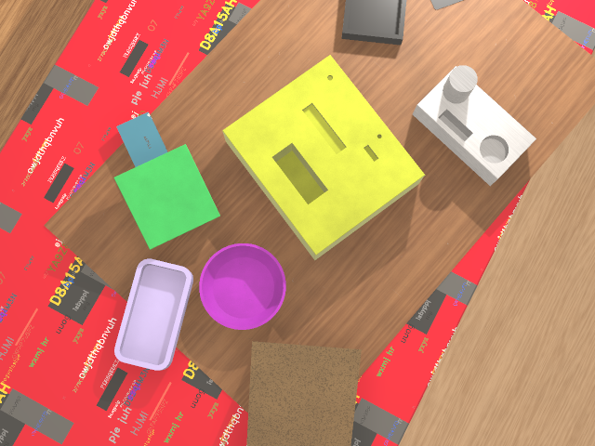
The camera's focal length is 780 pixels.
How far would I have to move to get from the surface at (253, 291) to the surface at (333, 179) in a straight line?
0.158 m.
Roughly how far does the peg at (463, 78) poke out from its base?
0.040 m.
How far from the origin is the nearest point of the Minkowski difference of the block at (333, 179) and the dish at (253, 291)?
0.036 m.
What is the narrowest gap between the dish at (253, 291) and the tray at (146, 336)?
0.010 m.
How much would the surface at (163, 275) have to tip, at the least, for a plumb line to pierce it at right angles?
0 degrees.
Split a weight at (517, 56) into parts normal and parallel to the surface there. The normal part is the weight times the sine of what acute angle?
90 degrees.
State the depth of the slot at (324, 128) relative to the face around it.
0.005 m.
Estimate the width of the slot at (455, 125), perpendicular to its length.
0.015 m.
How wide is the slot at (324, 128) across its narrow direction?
0.015 m.
